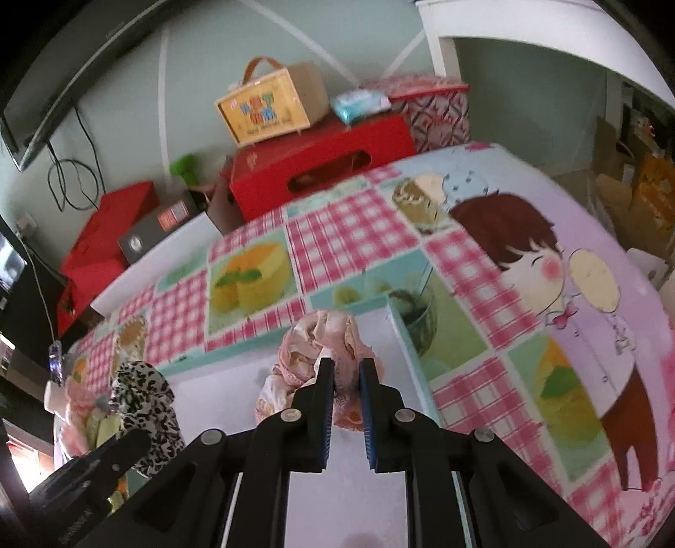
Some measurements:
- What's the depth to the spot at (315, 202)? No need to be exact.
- about 0.33 meters
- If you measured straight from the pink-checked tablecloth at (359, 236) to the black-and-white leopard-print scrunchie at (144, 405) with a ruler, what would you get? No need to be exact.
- about 0.25 meters
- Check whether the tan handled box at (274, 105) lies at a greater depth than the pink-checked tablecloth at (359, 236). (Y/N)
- Y
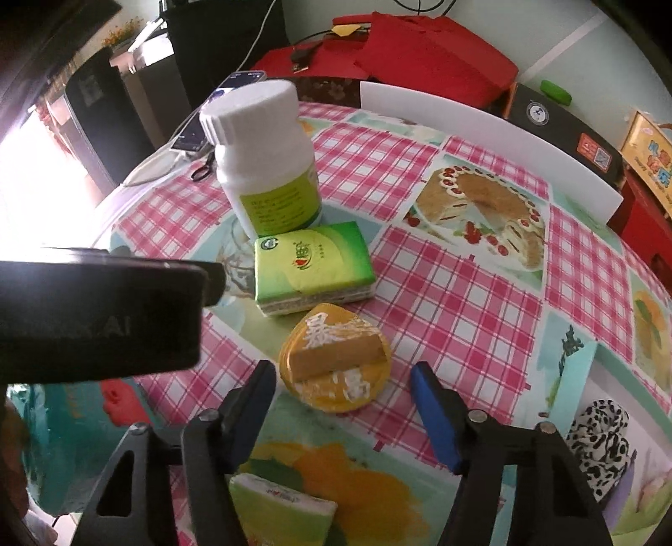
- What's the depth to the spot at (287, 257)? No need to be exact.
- about 0.14 meters
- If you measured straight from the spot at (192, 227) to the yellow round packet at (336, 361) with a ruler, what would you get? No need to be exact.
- about 0.17 meters
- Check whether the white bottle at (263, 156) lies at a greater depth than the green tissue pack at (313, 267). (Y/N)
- N
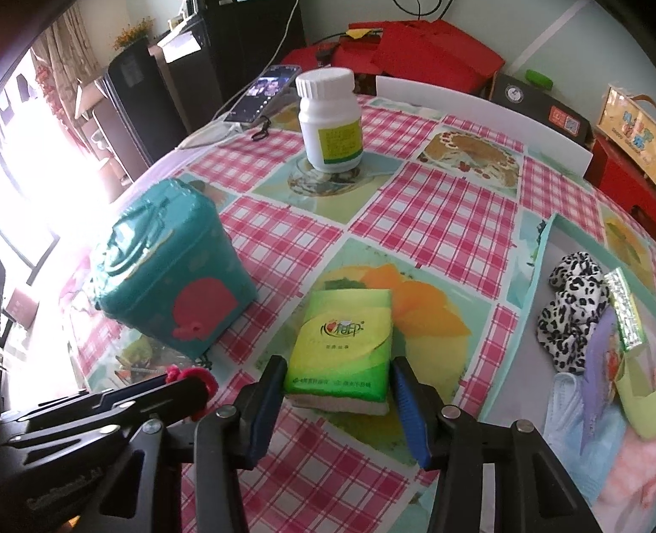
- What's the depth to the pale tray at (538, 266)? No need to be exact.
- about 0.13 meters
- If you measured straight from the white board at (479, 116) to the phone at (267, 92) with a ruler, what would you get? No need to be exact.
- about 0.35 meters
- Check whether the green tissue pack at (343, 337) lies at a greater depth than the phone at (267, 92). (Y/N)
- N
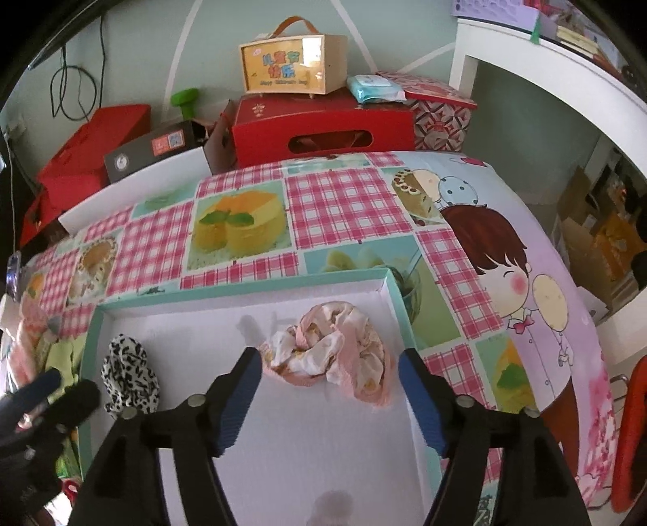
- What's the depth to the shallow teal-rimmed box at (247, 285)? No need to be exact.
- about 0.19 meters
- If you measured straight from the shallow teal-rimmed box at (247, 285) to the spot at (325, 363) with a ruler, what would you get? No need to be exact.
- about 0.09 meters
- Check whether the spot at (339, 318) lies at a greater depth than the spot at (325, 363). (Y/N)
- Y
